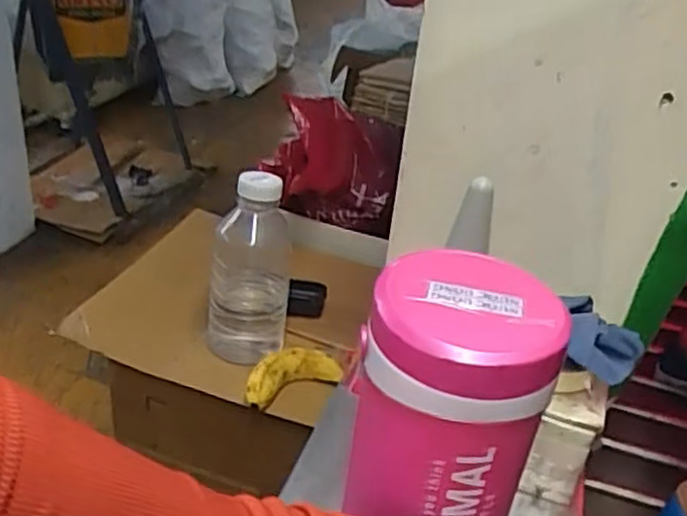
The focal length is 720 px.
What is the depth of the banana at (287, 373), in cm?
79.8
